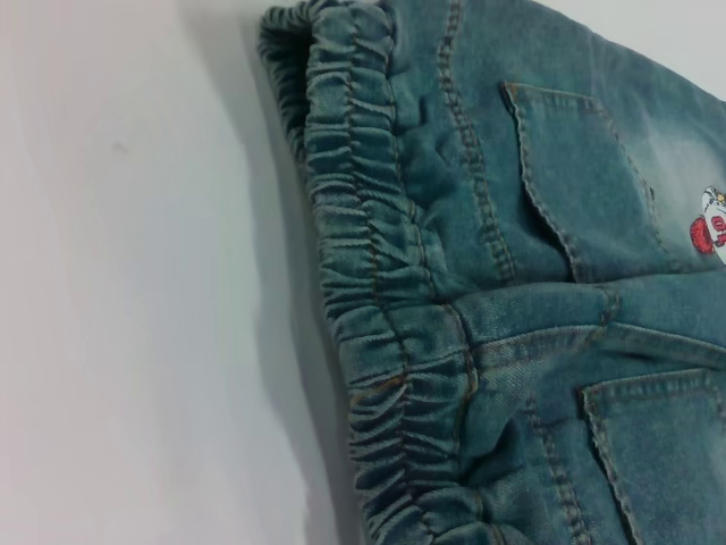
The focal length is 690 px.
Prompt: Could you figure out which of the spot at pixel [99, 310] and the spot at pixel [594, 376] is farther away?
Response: spot at pixel [594, 376]

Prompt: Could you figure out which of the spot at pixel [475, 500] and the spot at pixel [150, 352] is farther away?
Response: spot at pixel [475, 500]

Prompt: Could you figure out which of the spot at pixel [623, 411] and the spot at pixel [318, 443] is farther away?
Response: spot at pixel [623, 411]

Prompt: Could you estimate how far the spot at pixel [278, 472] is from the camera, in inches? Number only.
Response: 8.0

